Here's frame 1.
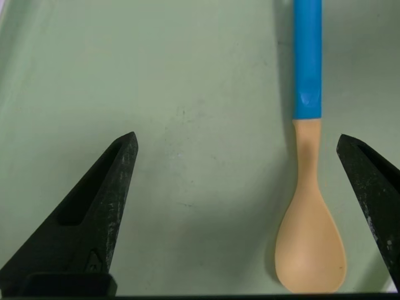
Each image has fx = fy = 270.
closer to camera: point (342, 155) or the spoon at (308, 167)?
point (342, 155)
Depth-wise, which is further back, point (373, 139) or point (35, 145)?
point (35, 145)
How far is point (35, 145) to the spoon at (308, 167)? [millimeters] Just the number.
167
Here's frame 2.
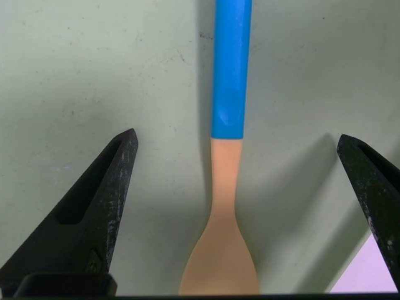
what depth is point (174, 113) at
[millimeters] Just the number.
121
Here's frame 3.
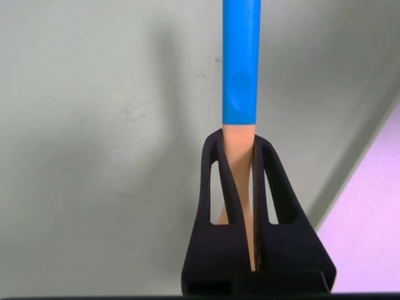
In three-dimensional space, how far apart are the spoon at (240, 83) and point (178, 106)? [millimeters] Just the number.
71
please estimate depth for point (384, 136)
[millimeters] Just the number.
175
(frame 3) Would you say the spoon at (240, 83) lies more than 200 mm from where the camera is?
no
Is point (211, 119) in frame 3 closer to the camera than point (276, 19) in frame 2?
no
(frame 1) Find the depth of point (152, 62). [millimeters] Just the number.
161
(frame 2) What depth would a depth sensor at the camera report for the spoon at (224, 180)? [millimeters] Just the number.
115
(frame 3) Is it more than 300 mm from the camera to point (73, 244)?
no
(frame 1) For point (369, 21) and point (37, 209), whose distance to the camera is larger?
point (37, 209)
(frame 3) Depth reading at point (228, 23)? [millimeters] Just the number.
110
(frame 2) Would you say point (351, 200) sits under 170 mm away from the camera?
yes
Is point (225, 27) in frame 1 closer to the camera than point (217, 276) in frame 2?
no
